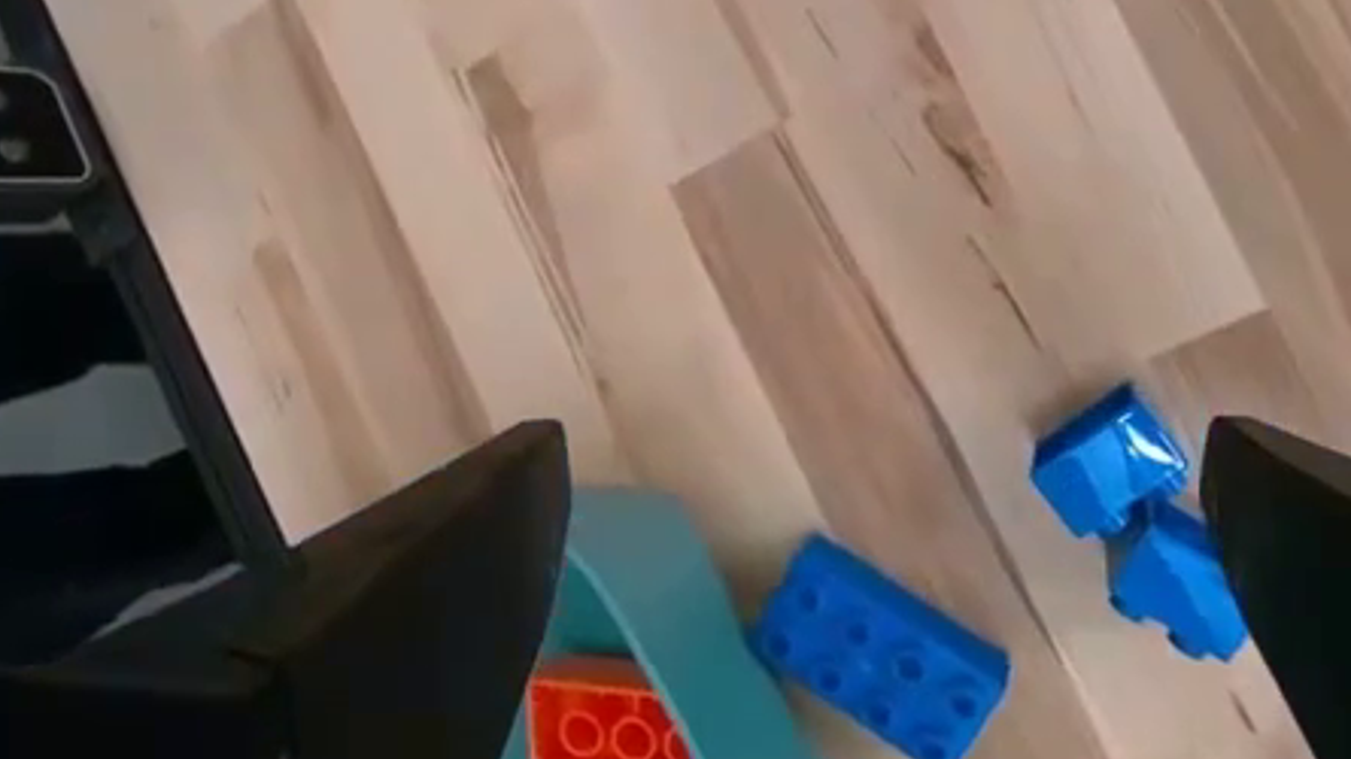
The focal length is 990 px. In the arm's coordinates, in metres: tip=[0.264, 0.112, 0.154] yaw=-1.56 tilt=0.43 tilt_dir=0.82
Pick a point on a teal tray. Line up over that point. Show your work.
Teal tray: at (681, 623)
Going straight down, the gripper lands at: (1040, 316)
Error right in the picture: about -0.082 m
Error up in the picture: about -0.074 m
Picture right, in the arm's axes = (cos(yaw), sin(yaw)) = (cos(-1.56), sin(-1.56)) = (0.011, -1.000)
Picture up, in the arm's axes = (-sin(yaw), cos(yaw)) = (1.000, 0.011)
Move = error right * picture right + error up * picture up = -0.082 * (0.011, -1.000) + (-0.074) * (1.000, 0.011) = (-0.075, 0.081) m
Target = tip + move = (0.264, 0.112) + (-0.075, 0.081) = (0.189, 0.193) m
Distance to move = sqrt((-0.075)^2 + 0.081^2) = 0.110 m
Already lined up (within 0.02 m)? 0.110 >= 0.02, so no
